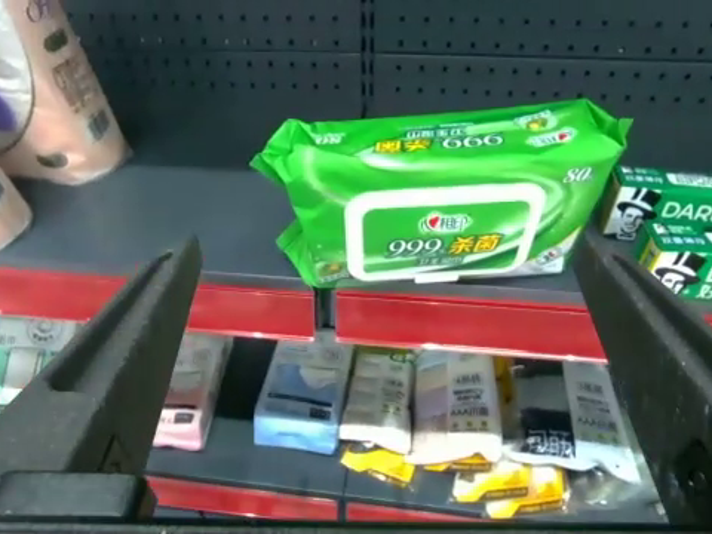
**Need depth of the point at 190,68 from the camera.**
about 56.6 centimetres

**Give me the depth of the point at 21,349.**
about 69.6 centimetres

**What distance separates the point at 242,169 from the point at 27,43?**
about 18.9 centimetres

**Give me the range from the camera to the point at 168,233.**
about 39.5 centimetres

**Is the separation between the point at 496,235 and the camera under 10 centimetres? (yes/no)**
no

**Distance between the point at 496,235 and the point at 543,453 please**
about 44.5 centimetres

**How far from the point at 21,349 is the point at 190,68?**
about 47.7 centimetres

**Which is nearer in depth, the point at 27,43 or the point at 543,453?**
the point at 27,43

